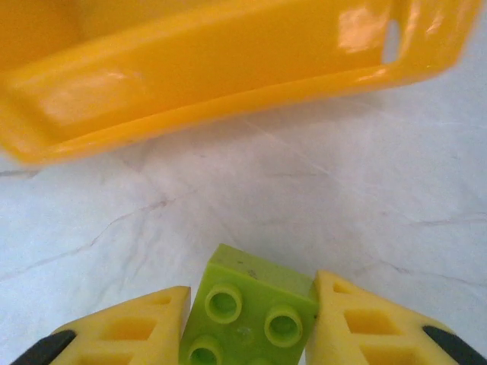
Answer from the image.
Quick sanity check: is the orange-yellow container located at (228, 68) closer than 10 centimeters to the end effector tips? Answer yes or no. Yes
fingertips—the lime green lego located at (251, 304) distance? Approximately 1.8 centimeters.
